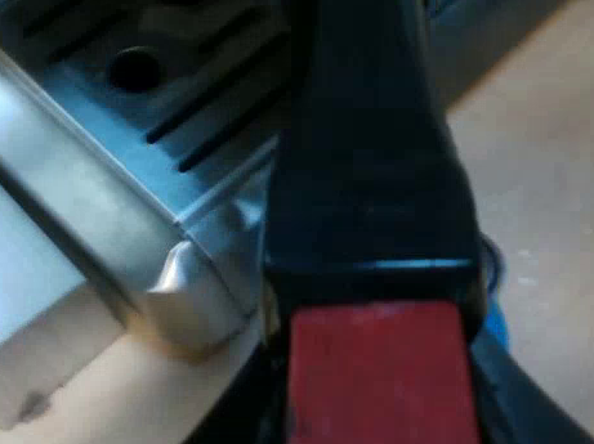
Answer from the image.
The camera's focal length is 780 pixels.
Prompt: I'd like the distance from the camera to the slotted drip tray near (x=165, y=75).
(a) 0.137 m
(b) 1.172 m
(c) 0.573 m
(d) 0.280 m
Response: d

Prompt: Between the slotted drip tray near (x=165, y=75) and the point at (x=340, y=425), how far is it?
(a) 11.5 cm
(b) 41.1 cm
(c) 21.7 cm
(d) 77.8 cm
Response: c

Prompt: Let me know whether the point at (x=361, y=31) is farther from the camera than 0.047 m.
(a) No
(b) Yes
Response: b

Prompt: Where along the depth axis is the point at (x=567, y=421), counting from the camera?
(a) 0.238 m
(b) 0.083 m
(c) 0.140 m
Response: b

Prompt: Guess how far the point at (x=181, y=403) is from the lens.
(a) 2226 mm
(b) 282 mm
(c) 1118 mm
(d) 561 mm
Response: b

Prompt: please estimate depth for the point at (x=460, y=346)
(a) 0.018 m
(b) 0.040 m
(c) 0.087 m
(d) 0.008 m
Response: c

